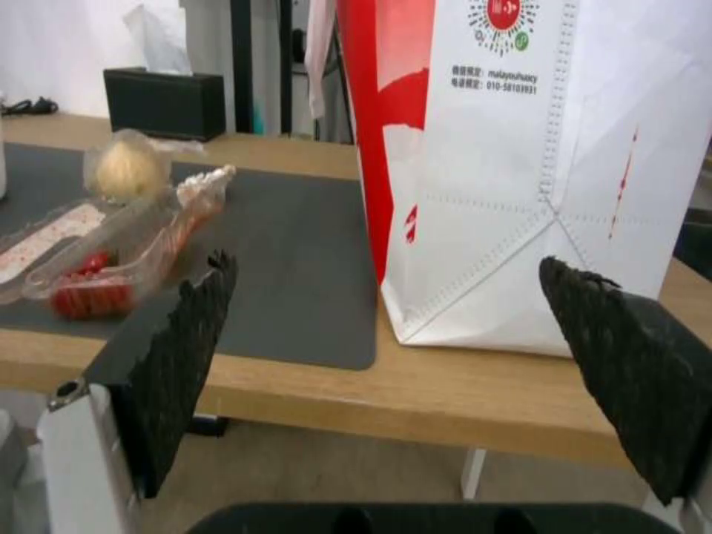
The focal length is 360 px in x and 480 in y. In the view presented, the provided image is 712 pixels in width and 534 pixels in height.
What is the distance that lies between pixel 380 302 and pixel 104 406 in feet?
0.947

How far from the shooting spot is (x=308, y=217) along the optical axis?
18.76 inches

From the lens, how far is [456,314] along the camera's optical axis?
0.943 feet

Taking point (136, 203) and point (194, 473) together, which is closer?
point (136, 203)

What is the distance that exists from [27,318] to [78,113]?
30.63 inches

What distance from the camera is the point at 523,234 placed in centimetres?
26.5

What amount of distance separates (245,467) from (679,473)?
1.233m

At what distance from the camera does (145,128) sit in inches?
28.99

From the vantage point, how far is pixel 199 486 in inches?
42.36

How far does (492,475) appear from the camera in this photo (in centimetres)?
116.0

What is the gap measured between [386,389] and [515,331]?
0.370ft

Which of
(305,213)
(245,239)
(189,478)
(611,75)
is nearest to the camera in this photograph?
(611,75)

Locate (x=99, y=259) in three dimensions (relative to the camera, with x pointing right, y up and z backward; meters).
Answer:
(-0.215, 0.005, -0.296)

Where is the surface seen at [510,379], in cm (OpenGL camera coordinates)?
(12.0, -6.6, -28.3)

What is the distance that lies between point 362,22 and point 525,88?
0.413 feet

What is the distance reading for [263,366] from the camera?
266 mm

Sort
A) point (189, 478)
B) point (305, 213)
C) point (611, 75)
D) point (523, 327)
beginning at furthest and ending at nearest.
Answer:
point (189, 478) > point (305, 213) > point (523, 327) > point (611, 75)

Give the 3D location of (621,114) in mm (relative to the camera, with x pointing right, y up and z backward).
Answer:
(176, 76, -239)

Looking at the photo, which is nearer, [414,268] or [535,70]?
[535,70]

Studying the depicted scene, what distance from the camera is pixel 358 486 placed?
1148mm

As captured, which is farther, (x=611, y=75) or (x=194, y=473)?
(x=194, y=473)

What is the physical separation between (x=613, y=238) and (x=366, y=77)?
20.7cm

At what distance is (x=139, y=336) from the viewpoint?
0.077m
